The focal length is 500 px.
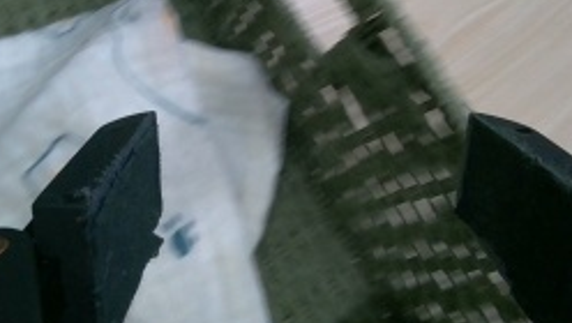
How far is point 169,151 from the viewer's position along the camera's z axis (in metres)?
0.180

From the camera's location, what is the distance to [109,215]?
75mm

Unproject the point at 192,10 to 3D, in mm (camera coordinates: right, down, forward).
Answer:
(-47, -76, 244)

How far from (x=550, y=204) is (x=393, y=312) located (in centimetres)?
17.5

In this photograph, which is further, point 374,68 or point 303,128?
point 303,128

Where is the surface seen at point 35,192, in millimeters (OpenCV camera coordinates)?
(-83, 10, 164)

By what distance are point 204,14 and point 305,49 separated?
77 millimetres

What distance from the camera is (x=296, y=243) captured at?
235mm

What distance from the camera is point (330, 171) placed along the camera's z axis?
0.223 m

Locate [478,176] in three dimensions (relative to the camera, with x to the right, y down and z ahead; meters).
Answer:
(0.037, 0.003, 0.097)

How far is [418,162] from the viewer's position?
0.568 ft

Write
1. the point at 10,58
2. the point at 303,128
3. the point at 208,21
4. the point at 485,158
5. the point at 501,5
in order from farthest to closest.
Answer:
the point at 501,5, the point at 208,21, the point at 303,128, the point at 10,58, the point at 485,158

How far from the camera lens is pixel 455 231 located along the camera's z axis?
0.577ft

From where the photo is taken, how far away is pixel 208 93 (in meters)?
0.206

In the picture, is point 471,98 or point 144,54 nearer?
point 144,54

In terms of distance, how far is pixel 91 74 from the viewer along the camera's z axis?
0.558 feet

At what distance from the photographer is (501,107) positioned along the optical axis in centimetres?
32.0

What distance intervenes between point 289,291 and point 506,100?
0.194 meters

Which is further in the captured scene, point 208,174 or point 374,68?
point 208,174

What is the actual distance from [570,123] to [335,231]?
7.95 inches

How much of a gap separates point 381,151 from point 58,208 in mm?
137

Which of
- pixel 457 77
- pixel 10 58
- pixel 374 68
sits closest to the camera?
pixel 374 68

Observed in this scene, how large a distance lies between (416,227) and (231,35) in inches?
4.66
